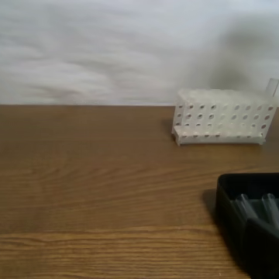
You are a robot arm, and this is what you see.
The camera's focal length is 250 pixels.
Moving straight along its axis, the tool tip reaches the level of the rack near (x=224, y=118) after 37.8 cm.
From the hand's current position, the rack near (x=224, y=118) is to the right.
